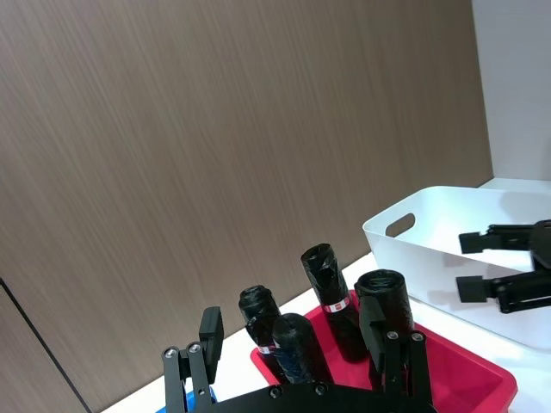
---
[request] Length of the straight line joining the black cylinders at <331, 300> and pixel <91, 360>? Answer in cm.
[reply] approx 37.6 cm
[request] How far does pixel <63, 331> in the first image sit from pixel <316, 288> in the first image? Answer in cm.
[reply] Around 37.3 cm, point to point.
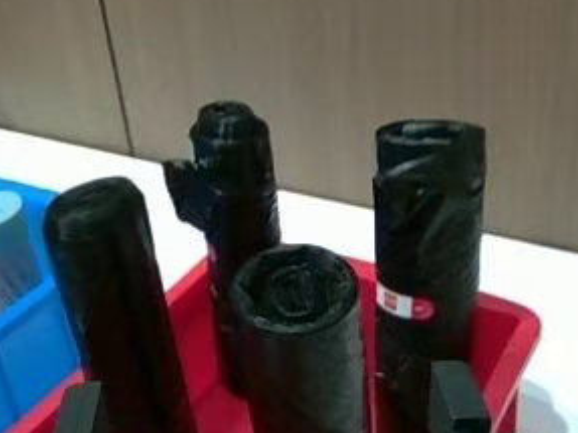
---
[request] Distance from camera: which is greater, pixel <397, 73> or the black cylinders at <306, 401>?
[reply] Pixel <397, 73>.
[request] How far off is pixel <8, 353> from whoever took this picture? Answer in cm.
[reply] The depth is 41.3 cm.
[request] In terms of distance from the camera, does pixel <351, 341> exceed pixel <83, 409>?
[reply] Yes.
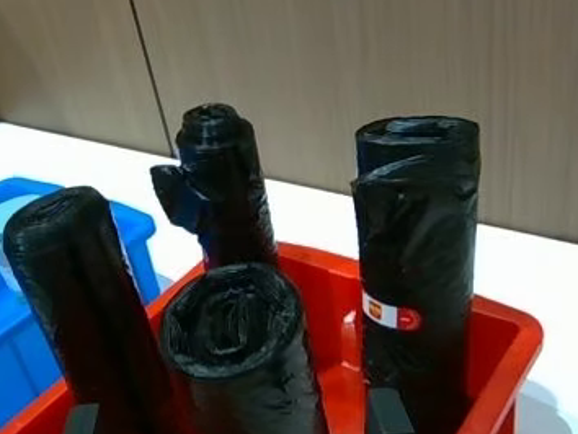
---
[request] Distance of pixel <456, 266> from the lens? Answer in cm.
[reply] It's about 25.9 cm away.
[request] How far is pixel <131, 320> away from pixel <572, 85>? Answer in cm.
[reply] I'd say 29.6 cm.
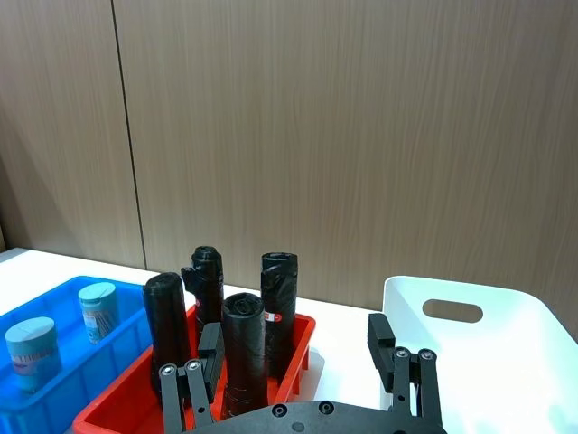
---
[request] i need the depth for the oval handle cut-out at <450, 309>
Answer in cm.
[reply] Close to 59.3 cm.
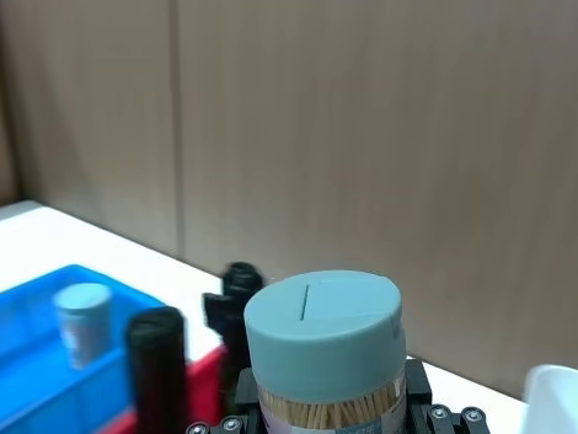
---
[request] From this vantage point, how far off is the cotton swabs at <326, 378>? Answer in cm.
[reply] Approximately 11.9 cm.
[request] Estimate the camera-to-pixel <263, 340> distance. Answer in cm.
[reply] Roughly 12.4 cm from the viewpoint.
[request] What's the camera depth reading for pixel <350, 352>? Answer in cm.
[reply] About 11.9 cm from the camera.
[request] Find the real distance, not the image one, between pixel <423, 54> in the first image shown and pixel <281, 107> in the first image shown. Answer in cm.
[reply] Roughly 34.9 cm in a straight line.
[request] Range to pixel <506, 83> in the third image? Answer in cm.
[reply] Approximately 42.0 cm.
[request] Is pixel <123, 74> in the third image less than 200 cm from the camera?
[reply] Yes.
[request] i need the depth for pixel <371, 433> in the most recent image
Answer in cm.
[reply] Roughly 12.6 cm from the viewpoint.
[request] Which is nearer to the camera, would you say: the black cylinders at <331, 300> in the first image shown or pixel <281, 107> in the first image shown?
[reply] The nearer one is the black cylinders at <331, 300> in the first image shown.
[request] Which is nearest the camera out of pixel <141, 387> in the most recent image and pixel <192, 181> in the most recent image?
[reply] That would be pixel <141, 387> in the most recent image.
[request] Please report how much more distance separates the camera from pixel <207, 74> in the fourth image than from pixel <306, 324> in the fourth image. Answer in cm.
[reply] It's 12.0 cm deeper.
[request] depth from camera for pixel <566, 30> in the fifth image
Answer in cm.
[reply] 38.5 cm.
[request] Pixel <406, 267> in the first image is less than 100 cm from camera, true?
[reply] Yes.
